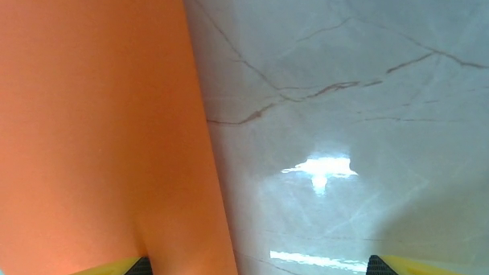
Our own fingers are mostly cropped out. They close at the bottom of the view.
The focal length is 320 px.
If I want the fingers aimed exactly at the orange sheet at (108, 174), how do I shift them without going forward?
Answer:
1.6 inches left, 1.2 inches up.
